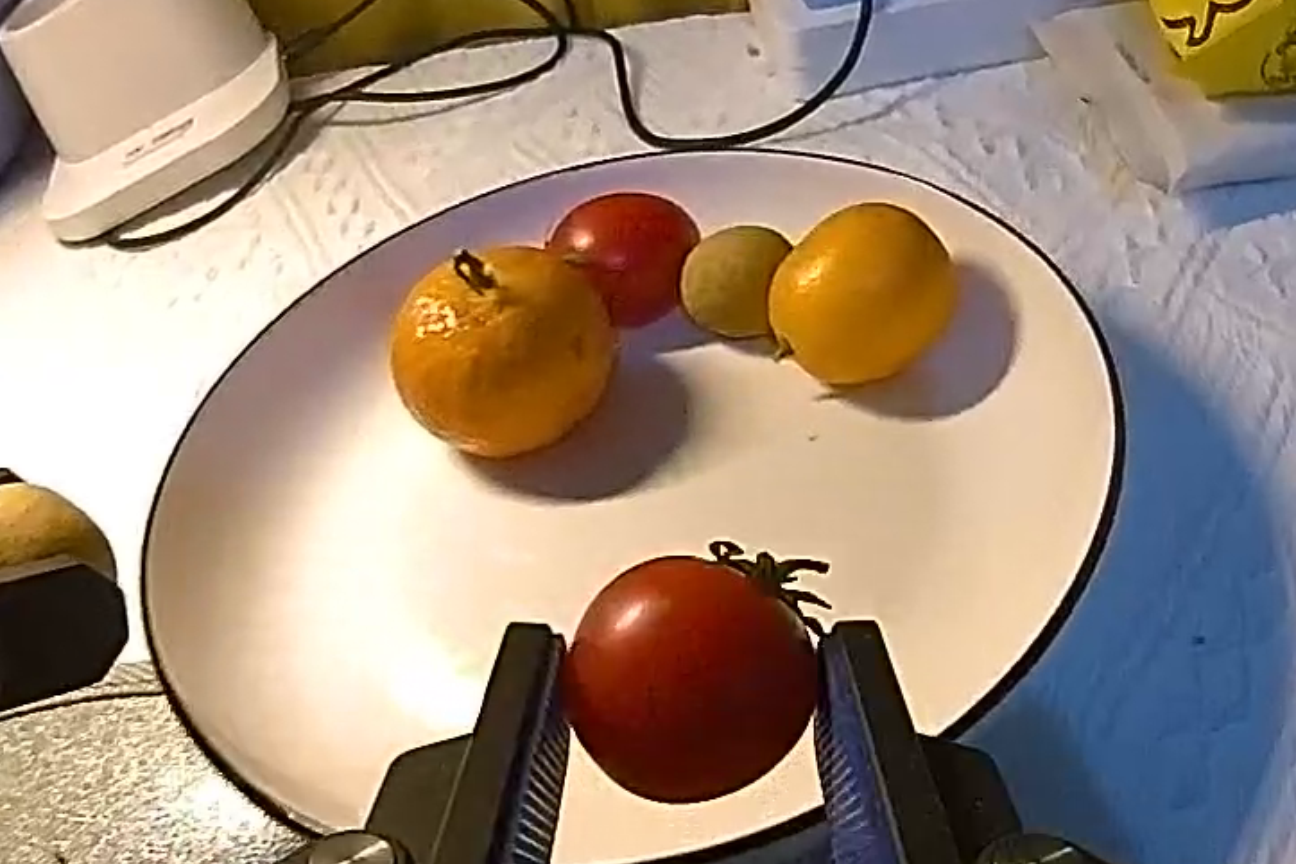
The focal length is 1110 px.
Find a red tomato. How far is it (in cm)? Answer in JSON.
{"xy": [628, 239], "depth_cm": 23.6}
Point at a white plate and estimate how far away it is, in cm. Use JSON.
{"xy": [339, 570], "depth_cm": 20.7}
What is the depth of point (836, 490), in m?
0.20
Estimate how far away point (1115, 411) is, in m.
0.17
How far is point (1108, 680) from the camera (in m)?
0.17
